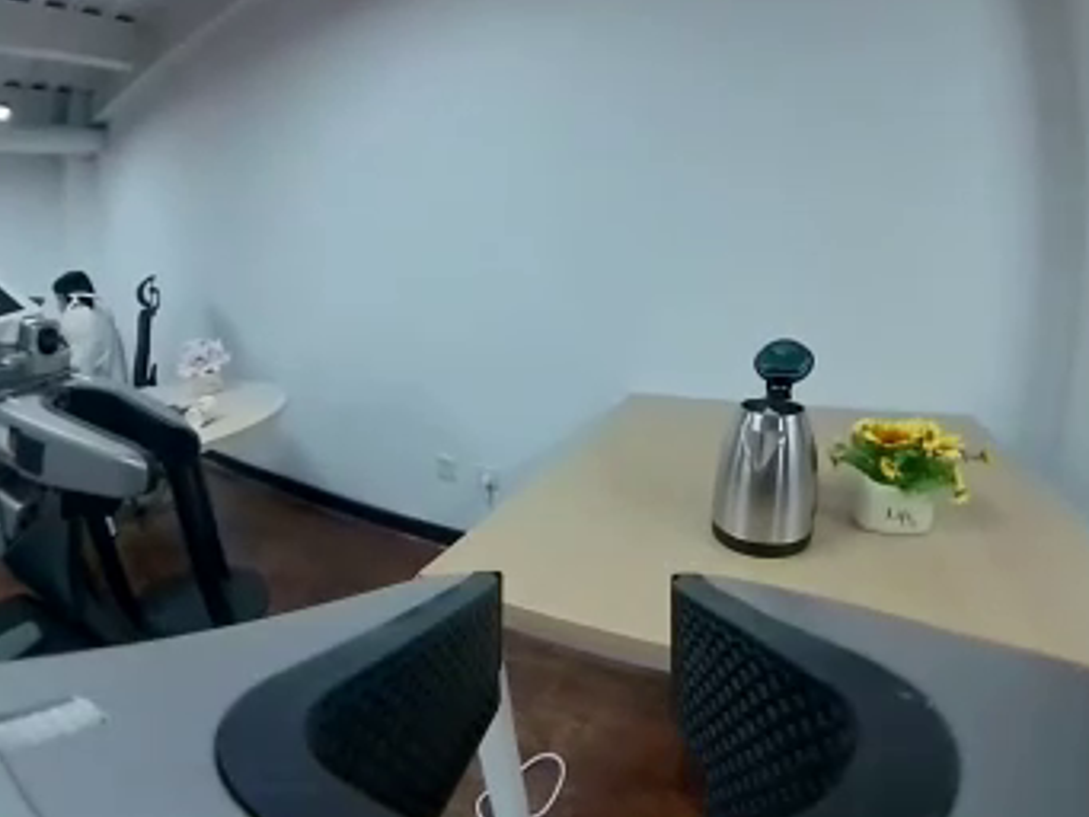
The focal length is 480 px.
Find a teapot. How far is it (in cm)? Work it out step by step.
Pixel: (764, 477)
Opposite edges: (723, 448), (815, 448)
Span in pixels = 815 − 723 = 92 px
True span ≈ 12.8 cm
Depth = focal length × true span / span in pixels = 480 × 12.8 / 92 = 66.8 cm
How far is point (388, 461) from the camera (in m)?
1.990
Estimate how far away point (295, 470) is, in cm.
228.9
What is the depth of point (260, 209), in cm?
208.1
